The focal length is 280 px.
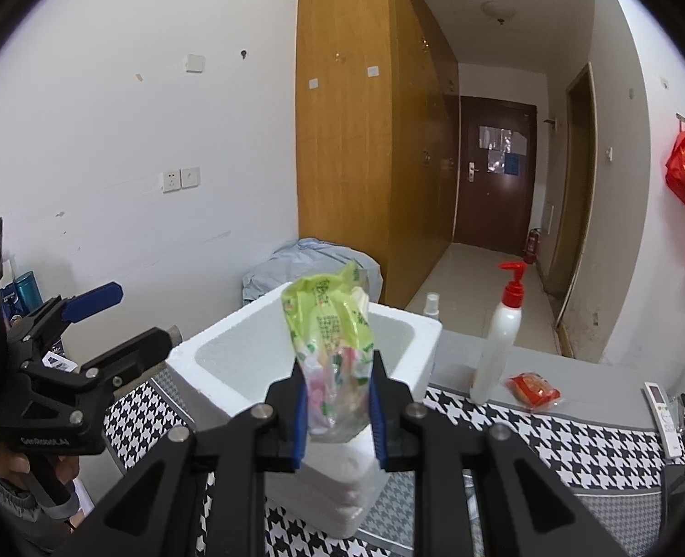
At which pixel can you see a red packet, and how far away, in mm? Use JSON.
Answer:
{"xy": [532, 388], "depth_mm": 321}

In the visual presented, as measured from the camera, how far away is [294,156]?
1.531m

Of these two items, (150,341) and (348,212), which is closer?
(150,341)

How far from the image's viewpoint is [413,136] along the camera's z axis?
1.500m

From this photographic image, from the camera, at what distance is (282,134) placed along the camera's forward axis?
139.6 centimetres

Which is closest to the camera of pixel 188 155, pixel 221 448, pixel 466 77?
pixel 221 448

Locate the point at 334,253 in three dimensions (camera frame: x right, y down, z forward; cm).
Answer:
(-4.6, -13.6, 152.0)

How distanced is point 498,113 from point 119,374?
4010 mm

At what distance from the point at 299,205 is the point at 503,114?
304.4 centimetres

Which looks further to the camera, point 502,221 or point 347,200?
point 502,221

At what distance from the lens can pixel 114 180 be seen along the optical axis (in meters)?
0.711

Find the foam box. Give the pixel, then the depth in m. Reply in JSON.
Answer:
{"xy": [228, 395], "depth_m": 0.161}

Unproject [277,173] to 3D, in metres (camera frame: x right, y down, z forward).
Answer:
(-0.358, -0.584, 1.448)

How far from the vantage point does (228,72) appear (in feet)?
3.169

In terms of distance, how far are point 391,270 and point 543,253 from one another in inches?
88.91

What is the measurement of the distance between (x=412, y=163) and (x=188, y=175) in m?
1.248

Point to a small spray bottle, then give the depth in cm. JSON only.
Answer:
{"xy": [431, 304], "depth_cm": 36.8}

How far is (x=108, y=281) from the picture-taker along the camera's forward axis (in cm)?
77.3

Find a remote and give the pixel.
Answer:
(662, 404)

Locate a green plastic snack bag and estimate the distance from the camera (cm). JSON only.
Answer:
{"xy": [329, 322], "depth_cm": 11.4}

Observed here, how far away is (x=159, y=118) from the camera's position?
2.572ft

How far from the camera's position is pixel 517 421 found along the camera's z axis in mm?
294
